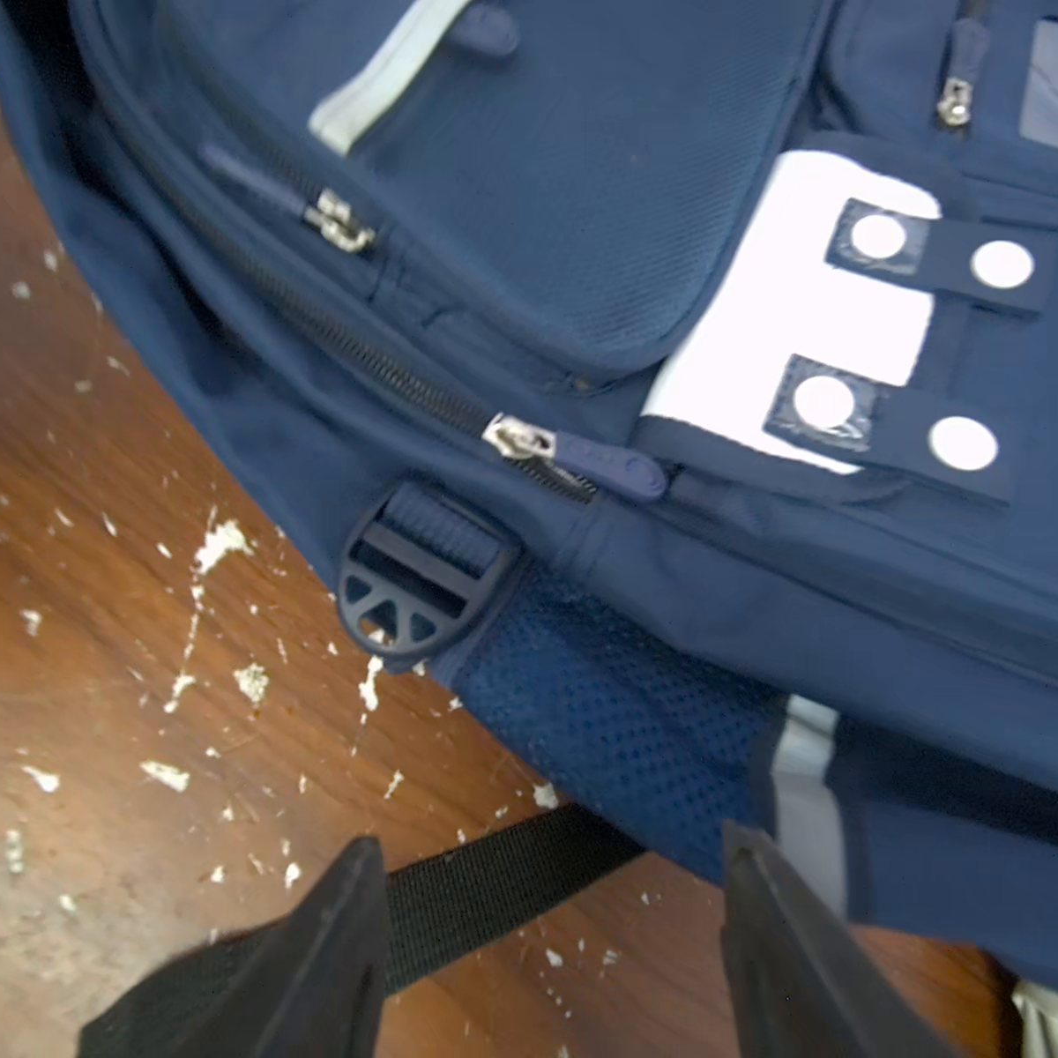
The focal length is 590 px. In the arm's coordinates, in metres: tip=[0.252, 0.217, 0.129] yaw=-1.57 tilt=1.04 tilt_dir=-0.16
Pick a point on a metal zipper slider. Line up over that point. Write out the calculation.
Metal zipper slider: pixel (516, 438)
Where the gripper would land: (424, 889)
Gap right in the image ~ 0.000 m
Gap up in the image ~ 0.087 m
Image right, in the arm's axes = (cos(yaw), sin(yaw)) = (cos(-1.57), sin(-1.57)) = (0.001, -1.000)
Image up, in the arm's axes = (-sin(yaw), cos(yaw)) = (1.000, 0.001)
Move = gap right * image right + gap up * image up = 0.000 * (0.001, -1.000) + 0.087 * (1.000, 0.001) = (0.087, 0.000) m
New position = tip + move = (0.252, 0.217) + (0.087, 0.000) = (0.339, 0.217) m
Length of the move = sqrt(0.087**2 + 0.000**2) = 0.087 m
Lined up before the move (within 0.02 m)? 0.087 >= 0.02, so no
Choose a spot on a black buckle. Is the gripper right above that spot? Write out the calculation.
Black buckle: pixel (424, 573)
Where the gripper would land: (424, 889)
Gap right in the image ~ -0.017 m
Gap up in the image ~ 0.062 m
Image right, in the arm's axes = (cos(yaw), sin(yaw)) = (cos(-1.57), sin(-1.57)) = (0.001, -1.000)
Image up, in the arm's axes = (-sin(yaw), cos(yaw)) = (1.000, 0.001)
Move = gap right * image right + gap up * image up = -0.017 * (0.001, -1.000) + 0.062 * (1.000, 0.001) = (0.062, 0.017) m
New position = tip + move = (0.252, 0.217) + (0.062, 0.017) = (0.314, 0.234) m
Length of the move = sqrt(0.062**2 + 0.017**2) = 0.064 m
Lined up (within 0.02 m)? 0.064 >= 0.02, so no
